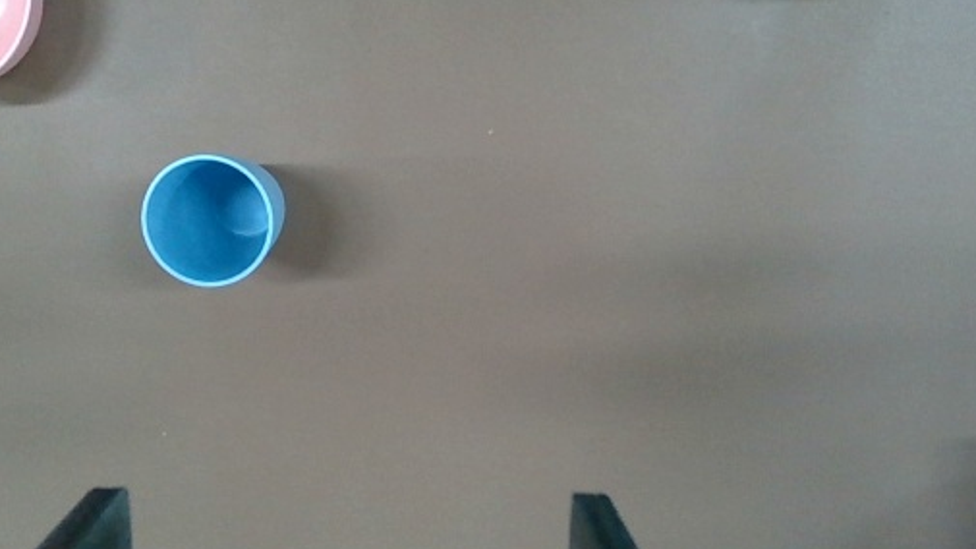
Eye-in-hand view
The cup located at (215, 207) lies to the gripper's left.
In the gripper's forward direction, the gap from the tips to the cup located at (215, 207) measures 15.0 inches.
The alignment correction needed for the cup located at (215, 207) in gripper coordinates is 4.8 inches left and 1.5 inches up.
